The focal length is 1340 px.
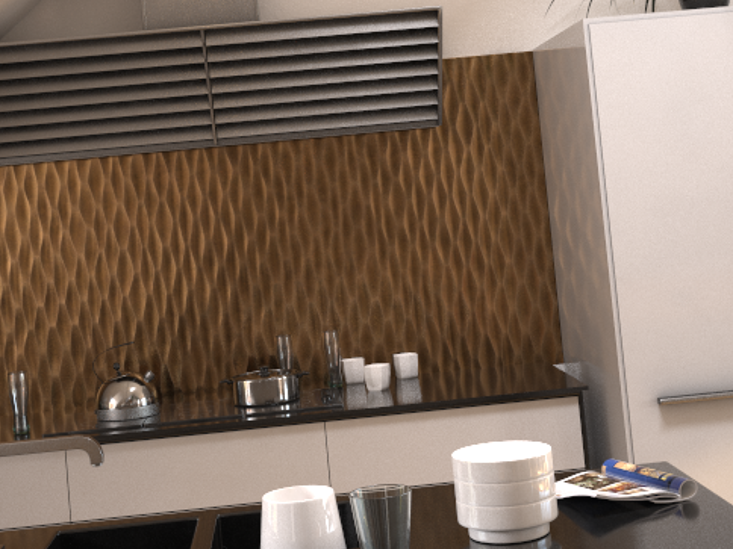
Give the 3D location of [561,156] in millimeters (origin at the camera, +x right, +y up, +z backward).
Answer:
(630, 382, -4336)

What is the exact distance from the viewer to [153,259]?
4.56m

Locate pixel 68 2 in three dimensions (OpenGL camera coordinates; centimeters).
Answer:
(-102, 93, -450)

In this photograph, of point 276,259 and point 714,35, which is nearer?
point 714,35

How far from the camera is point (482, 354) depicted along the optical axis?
4651 mm

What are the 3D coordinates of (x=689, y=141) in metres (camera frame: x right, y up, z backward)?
(0.93, 0.38, -3.86)

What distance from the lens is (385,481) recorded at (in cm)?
404

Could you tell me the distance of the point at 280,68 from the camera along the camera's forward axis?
431 cm

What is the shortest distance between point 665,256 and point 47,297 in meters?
2.05

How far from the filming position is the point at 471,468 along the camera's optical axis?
2421 millimetres

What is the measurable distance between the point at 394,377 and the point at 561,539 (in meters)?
2.21

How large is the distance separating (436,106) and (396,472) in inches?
49.1

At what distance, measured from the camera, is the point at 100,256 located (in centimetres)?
455

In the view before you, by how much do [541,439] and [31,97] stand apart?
194 centimetres

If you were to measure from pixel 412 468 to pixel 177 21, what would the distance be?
157cm

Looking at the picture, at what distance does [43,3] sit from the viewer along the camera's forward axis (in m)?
4.49

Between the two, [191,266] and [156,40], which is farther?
[191,266]

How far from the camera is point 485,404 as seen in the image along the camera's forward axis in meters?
4.07

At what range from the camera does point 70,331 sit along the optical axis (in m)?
4.56

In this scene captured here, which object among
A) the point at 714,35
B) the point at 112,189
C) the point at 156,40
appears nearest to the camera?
the point at 714,35

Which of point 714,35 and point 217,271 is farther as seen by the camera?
point 217,271

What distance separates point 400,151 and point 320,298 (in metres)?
0.57

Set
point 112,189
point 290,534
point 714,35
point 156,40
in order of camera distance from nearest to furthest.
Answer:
point 290,534 → point 714,35 → point 156,40 → point 112,189
